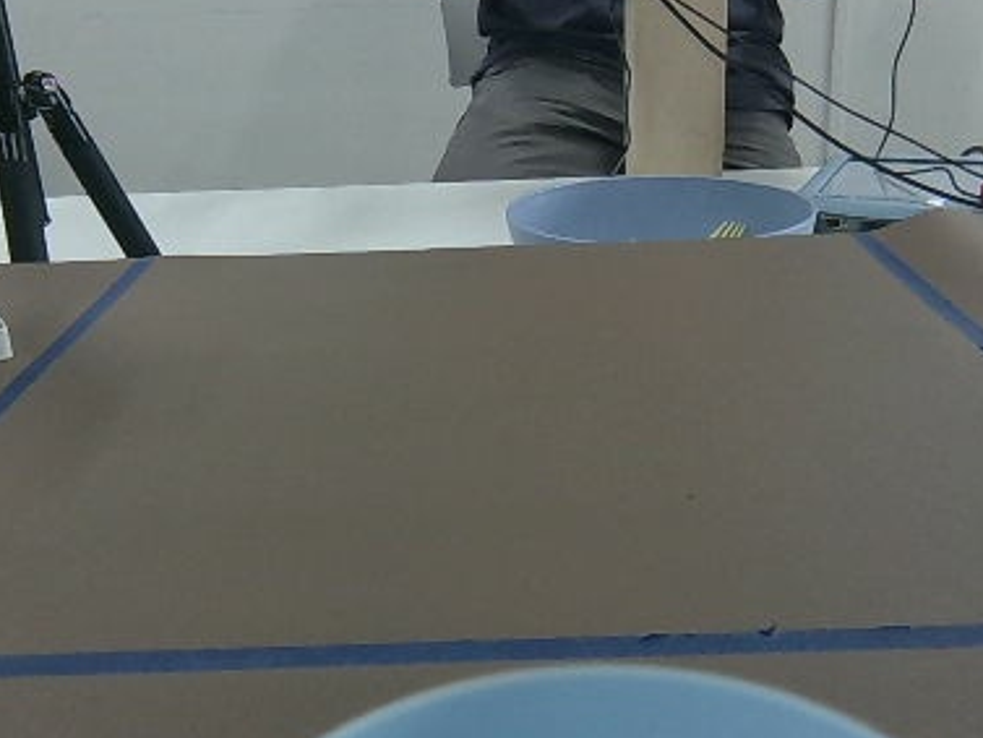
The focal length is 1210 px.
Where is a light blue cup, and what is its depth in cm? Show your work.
Position in the image: (624, 207)
Edges: (506, 211), (811, 204)
Apparent size = √((811 - 506)² + (211 - 204)²) = 305 px
Physical size ≈ 19.7 cm
Distance from the camera = focal length × physical size / apparent size = 1210 × 19.7 / 305 = 78.2 cm
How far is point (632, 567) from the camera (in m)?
0.346
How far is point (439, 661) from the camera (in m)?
0.308
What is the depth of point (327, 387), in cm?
48.6
